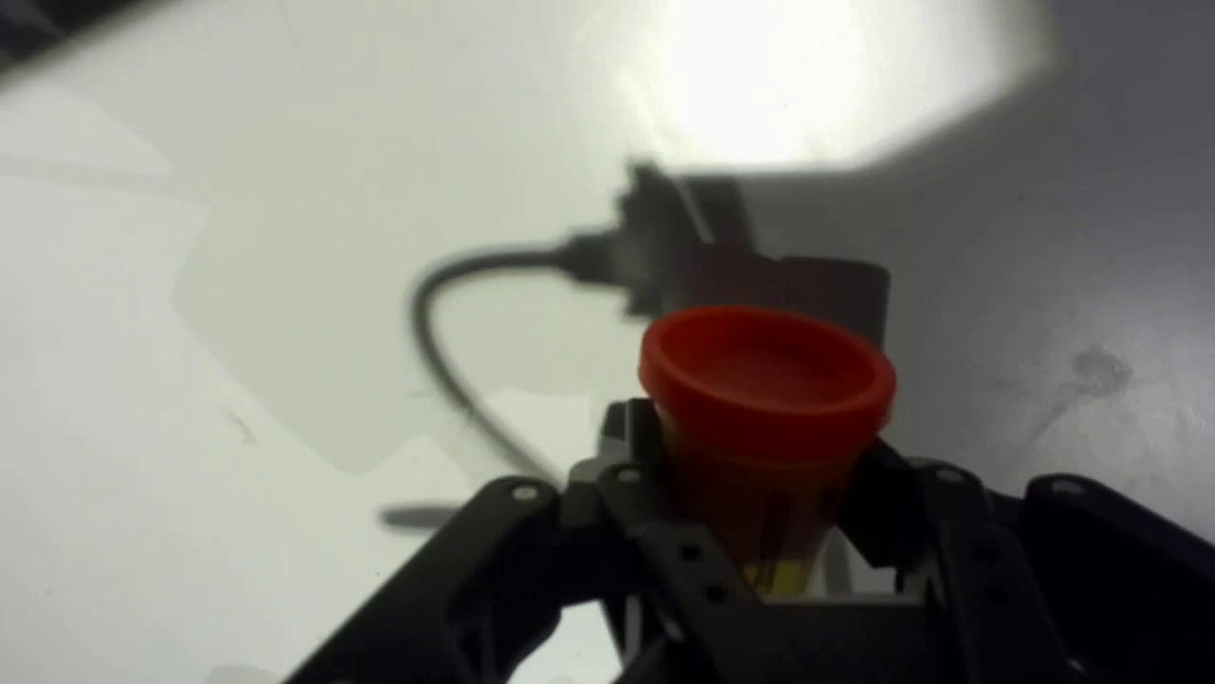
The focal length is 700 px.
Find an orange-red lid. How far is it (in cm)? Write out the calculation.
Pixel: (770, 383)
Endpoints: (639, 368), (891, 401)
Size in the image = sqrt((891 - 639)^2 + (401 - 368)^2) = 254 px
Actual size: about 4.8 cm
Depth = focal length * actual size / size in the image = 700 * 4.8 / 254 = 13.2 cm
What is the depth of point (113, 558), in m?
0.263
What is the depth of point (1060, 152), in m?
0.161
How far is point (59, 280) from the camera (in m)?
0.232
